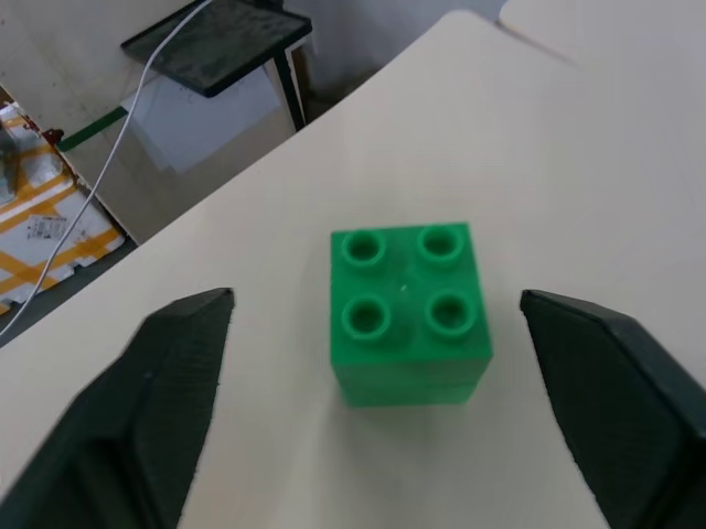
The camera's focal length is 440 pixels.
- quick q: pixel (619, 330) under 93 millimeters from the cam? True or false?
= true
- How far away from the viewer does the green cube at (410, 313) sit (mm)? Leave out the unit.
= 91
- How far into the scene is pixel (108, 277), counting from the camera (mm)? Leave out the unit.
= 150
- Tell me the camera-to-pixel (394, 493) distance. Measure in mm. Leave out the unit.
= 107
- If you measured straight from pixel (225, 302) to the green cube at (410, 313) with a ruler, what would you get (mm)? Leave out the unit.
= 39
